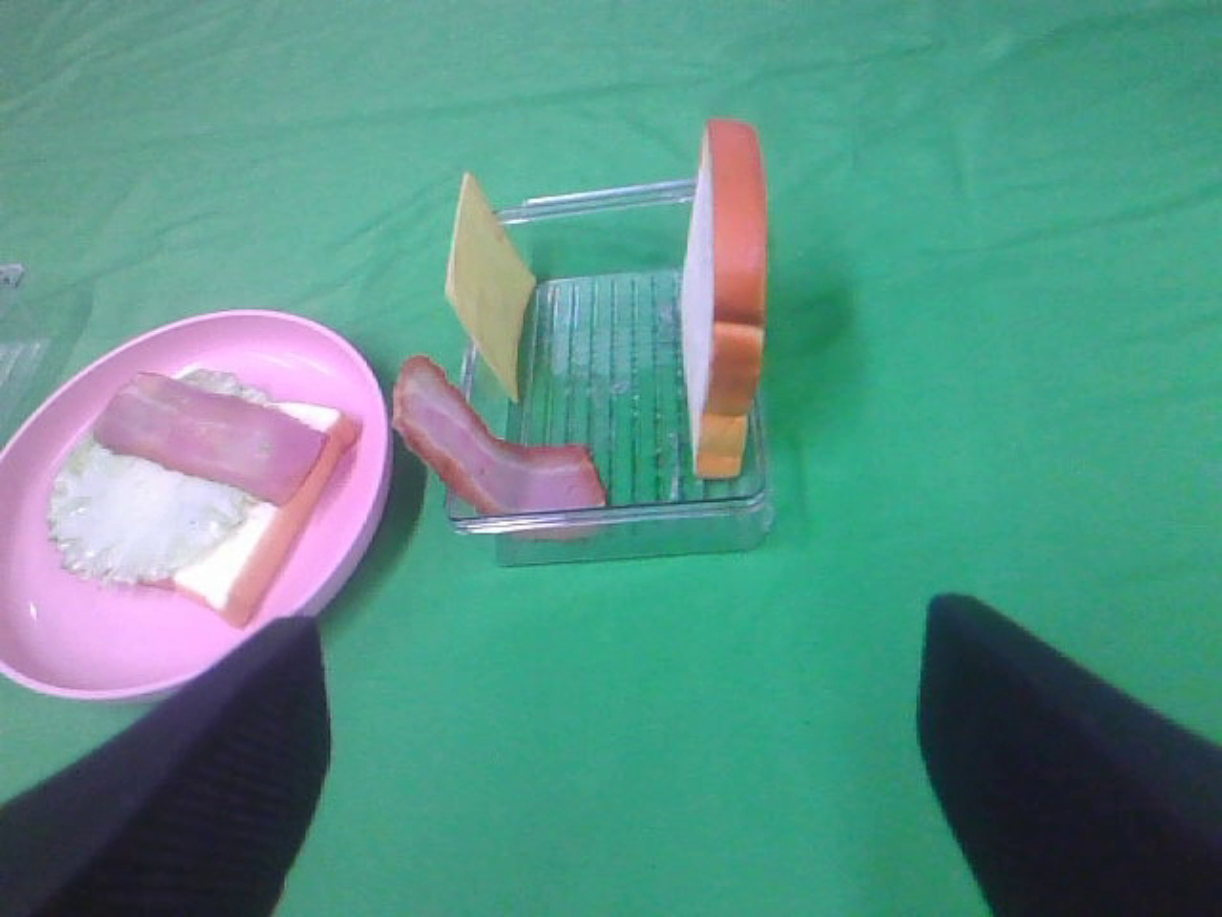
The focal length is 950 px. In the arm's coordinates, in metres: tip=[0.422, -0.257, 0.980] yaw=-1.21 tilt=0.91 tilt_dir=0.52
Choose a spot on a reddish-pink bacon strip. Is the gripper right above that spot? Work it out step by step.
Reddish-pink bacon strip: pixel (218, 438)
Spot straight below the gripper: (739, 877)
Offset right in the picture: about -0.223 m
Offset up in the picture: about 0.188 m
Picture right, in the arm's axes = (cos(yaw), sin(yaw)) = (cos(-1.21), sin(-1.21)) = (0.353, -0.936)
Picture up, in the arm's axes = (-sin(yaw), cos(yaw)) = (0.936, 0.353)
Move = offset right * picture right + offset up * picture up = -0.223 * (0.353, -0.936) + 0.188 * (0.936, 0.353) = (0.097, 0.275) m
Target = tip + move = (0.422, -0.257) + (0.097, 0.275) = (0.519, 0.018) m
Distance to move = sqrt(0.097^2 + 0.275^2) = 0.292 m
Lined up (within 0.02 m)? 0.292 >= 0.02, so no
